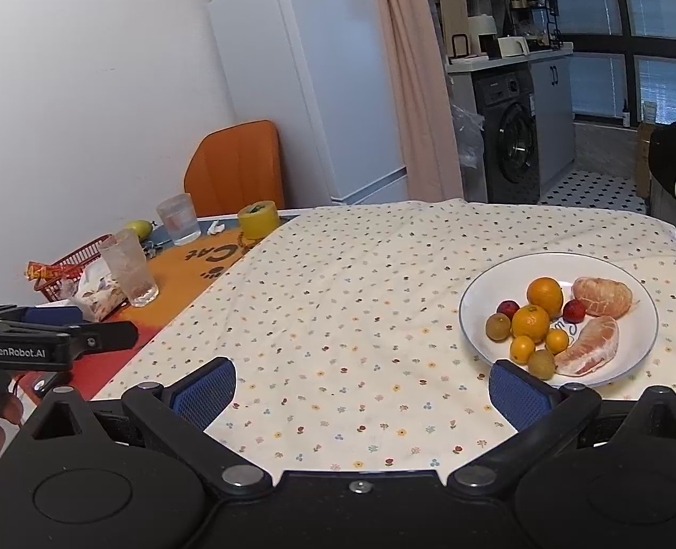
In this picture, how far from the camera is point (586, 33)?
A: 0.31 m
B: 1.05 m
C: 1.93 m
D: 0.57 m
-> C
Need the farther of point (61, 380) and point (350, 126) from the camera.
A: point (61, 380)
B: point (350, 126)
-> B
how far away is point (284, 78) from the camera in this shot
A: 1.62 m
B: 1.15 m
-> B
